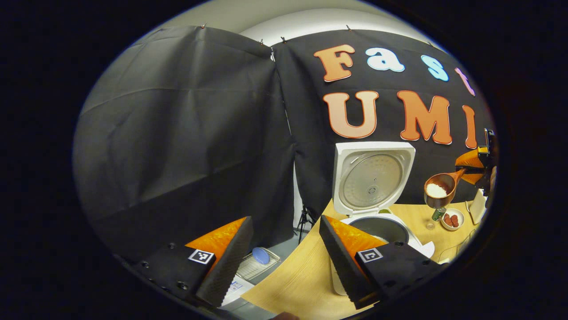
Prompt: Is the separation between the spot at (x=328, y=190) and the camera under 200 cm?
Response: Yes.

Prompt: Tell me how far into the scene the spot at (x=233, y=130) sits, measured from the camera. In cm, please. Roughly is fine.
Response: ~58 cm.

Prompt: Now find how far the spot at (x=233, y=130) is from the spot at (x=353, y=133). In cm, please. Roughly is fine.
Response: ~64 cm.

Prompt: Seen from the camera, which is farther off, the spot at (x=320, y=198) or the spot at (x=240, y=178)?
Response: The spot at (x=320, y=198).

